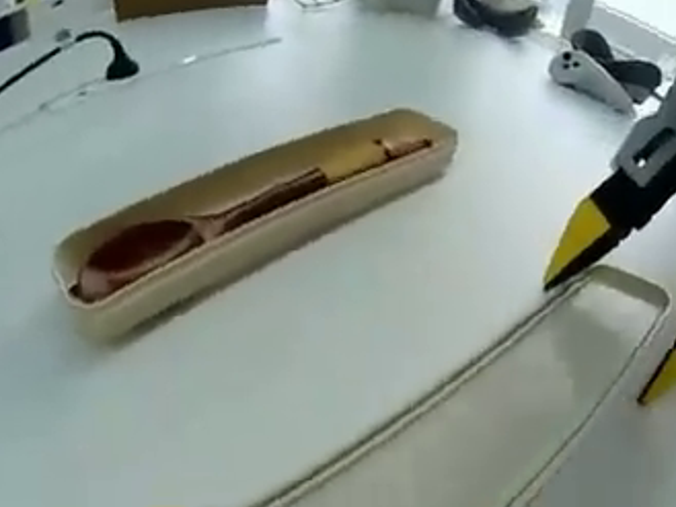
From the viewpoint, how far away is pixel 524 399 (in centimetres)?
15.2

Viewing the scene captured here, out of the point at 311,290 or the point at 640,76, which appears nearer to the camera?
the point at 311,290

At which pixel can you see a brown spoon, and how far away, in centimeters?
(183, 230), 18.3 centimeters

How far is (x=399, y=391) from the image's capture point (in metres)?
0.153

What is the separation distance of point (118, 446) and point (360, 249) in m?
0.139

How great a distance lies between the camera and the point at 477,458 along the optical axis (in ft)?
0.435

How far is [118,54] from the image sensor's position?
38.2 centimetres

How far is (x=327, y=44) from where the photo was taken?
0.511 metres

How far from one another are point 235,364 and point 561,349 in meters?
0.140

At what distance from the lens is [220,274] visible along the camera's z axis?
0.599 ft

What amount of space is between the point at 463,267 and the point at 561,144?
0.235 meters

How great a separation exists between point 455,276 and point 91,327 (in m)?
0.163

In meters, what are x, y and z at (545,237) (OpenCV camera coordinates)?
(0.122, -0.013, 0.238)

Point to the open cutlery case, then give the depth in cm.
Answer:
(259,218), 18.5 cm

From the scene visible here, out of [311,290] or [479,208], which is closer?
[311,290]

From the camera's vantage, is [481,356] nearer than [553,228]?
Yes

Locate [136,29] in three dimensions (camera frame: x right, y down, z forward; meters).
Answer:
(-0.337, -0.388, 0.607)

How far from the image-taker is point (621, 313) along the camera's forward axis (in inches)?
7.47

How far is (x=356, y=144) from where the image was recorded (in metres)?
0.254
